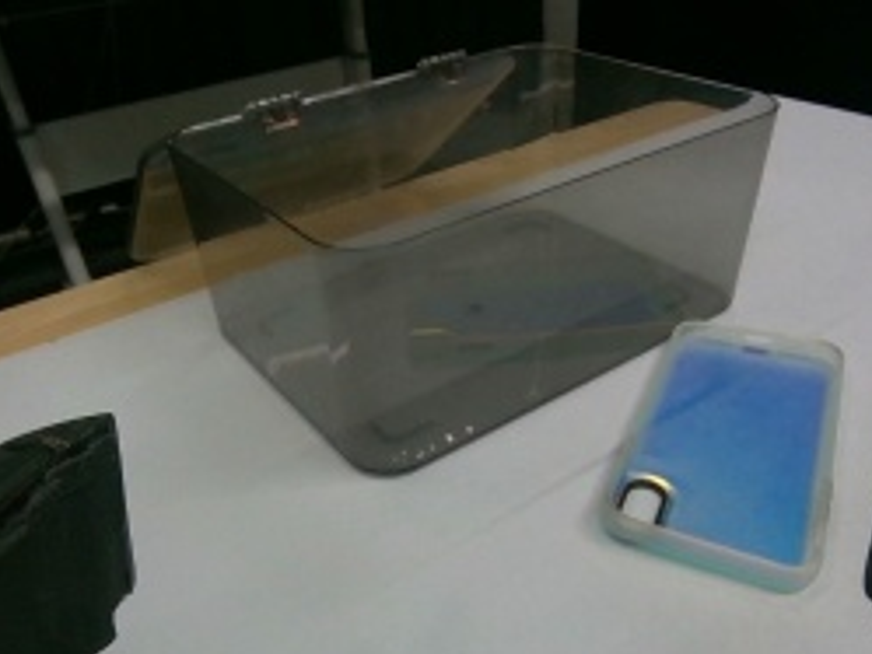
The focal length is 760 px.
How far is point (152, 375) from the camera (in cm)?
36.6
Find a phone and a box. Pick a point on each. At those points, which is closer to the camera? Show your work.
Phone: at (719, 484), depth ~ 28.7 cm
Box: at (471, 218), depth ~ 25.4 cm
Compare the depths: 25.4 < 28.7
Closer: box
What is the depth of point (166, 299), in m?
0.428
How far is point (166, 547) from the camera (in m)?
0.278
